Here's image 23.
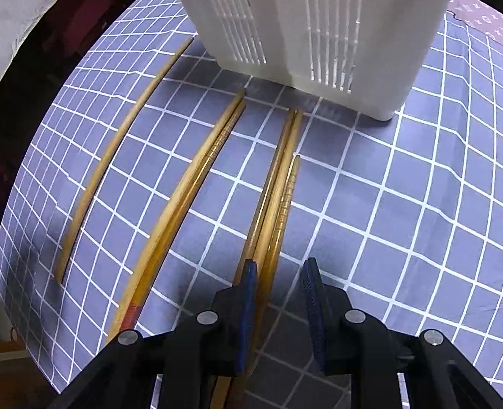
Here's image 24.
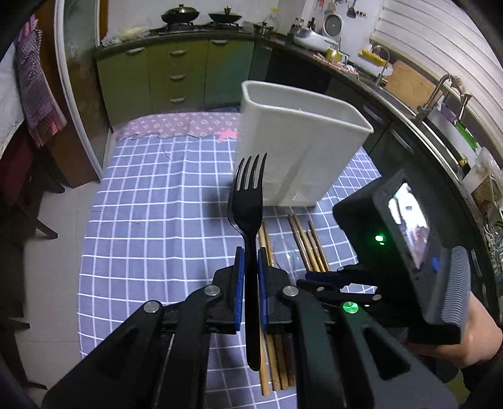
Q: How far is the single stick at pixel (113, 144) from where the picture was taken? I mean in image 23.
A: 18.7 cm.
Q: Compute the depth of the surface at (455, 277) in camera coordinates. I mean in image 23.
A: 10.9 cm.
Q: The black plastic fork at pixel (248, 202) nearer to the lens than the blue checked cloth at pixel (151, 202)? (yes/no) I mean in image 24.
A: Yes.
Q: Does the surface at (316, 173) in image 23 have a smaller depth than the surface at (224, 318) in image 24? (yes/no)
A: No.
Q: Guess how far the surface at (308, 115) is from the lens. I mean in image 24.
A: 15.3 cm.
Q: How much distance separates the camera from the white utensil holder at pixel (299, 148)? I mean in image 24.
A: 18.9 cm.
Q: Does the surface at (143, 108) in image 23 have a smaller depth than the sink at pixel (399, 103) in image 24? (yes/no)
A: Yes.
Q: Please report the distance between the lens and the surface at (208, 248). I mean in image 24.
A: 23.5 cm.
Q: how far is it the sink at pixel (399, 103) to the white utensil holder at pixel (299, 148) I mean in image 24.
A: 111.5 cm.
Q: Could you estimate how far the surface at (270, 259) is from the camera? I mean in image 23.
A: 13.6 cm.
